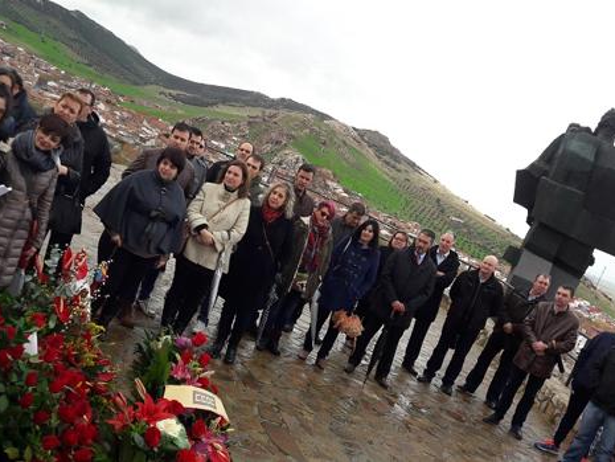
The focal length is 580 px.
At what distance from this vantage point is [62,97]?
15.1 ft

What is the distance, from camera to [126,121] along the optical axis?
2082 centimetres

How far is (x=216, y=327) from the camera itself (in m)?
6.75

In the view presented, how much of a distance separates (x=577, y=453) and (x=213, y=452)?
523 centimetres

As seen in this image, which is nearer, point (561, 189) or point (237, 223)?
point (237, 223)

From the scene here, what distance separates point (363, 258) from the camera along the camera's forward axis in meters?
6.52

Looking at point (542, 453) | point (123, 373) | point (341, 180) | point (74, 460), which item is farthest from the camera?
point (341, 180)

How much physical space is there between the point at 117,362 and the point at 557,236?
307 inches

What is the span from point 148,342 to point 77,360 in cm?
37

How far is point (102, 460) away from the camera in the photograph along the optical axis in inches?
88.0

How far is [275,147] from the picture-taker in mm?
32669

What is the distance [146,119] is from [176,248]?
19341mm

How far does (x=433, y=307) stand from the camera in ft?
25.2

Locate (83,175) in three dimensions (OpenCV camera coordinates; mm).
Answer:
(-2065, -514, 5236)

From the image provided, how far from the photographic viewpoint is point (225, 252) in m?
5.27

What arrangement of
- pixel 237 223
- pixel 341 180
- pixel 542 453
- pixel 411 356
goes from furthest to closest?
pixel 341 180
pixel 411 356
pixel 542 453
pixel 237 223

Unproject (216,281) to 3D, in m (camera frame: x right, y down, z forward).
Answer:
(-0.86, 0.47, 5.42)

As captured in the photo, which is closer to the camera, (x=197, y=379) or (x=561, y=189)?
(x=197, y=379)

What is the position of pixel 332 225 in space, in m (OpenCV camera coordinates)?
(0.30, -0.06, 6.89)

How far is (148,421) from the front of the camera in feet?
7.66

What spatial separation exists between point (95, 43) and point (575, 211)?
75.9 metres

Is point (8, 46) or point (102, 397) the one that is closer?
point (102, 397)

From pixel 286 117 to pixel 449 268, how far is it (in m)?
31.7
